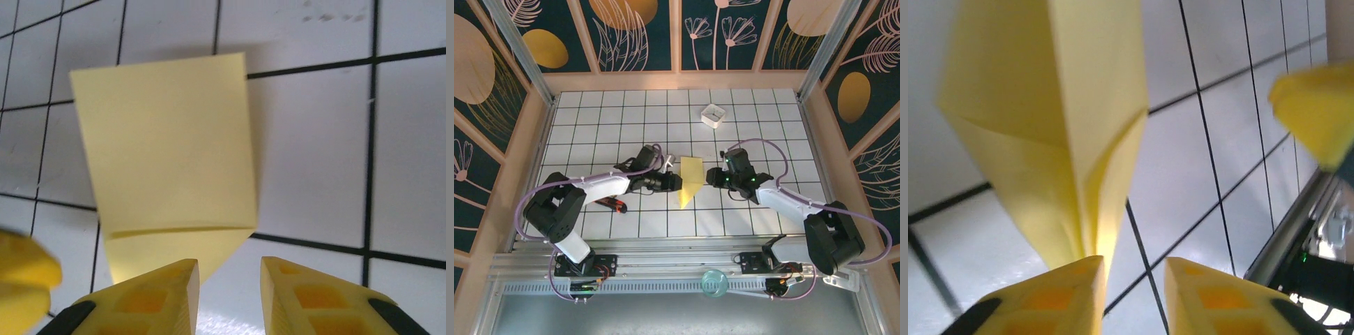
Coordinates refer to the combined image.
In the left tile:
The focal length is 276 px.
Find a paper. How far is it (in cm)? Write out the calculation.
Pixel: (167, 139)
Opposite edges: (91, 181), (253, 164)
Size in pixels = √((253 - 91)² + (181 - 164)²) = 163 px
True size ≈ 10.5 cm
Distance = focal length × true size / size in pixels = 276 × 10.5 / 163 = 17.8 cm
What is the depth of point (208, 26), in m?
0.198
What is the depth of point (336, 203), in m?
0.146
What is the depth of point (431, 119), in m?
0.130
